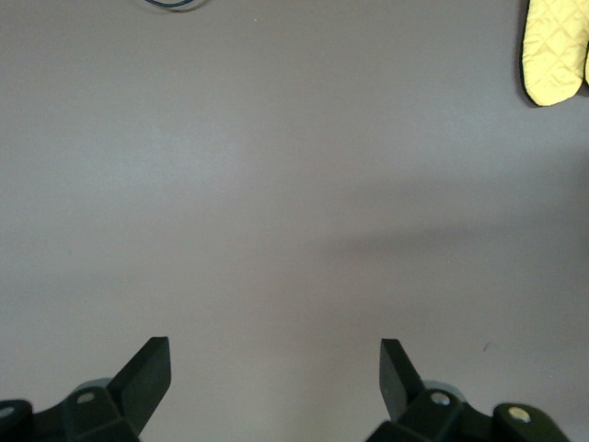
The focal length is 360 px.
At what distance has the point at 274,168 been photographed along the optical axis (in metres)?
0.588

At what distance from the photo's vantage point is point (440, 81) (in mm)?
573

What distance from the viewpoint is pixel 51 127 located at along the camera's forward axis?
1.877 ft

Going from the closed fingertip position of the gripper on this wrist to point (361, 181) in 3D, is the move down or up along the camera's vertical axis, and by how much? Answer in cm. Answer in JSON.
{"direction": "up", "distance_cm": 13.4}

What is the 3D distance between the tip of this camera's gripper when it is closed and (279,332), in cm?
48.6

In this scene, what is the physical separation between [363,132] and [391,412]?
50.9cm

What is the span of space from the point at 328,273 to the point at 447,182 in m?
0.254

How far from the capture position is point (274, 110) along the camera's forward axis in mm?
575

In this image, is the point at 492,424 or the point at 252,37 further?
the point at 252,37

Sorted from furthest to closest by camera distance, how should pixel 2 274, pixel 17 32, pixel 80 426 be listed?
pixel 2 274 > pixel 17 32 > pixel 80 426

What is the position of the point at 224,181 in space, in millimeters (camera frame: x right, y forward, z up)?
(-121, 590, 71)

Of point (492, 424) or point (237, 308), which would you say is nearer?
point (492, 424)

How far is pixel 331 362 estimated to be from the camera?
64.3cm

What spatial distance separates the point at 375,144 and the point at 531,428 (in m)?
0.533

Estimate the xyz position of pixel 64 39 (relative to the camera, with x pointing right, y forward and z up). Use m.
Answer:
(-0.363, 0.552, 0.290)

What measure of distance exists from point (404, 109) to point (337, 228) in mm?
224

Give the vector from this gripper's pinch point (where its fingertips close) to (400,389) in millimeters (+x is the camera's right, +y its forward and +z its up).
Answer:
(45, -46, 7)

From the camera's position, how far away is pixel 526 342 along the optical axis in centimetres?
64.5

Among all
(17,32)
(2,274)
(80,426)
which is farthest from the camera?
(2,274)

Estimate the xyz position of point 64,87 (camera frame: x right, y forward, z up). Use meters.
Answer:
(-0.371, 0.563, 0.218)

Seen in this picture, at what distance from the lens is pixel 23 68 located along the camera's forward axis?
0.558m

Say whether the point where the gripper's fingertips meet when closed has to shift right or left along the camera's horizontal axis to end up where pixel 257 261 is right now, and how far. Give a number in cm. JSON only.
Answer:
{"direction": "left", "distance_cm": 5.8}

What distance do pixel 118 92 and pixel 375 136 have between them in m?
0.419

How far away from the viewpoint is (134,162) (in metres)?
0.583

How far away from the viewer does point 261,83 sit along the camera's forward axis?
0.568 meters

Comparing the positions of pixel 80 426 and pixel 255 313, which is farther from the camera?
pixel 255 313

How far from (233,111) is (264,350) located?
41.4 cm
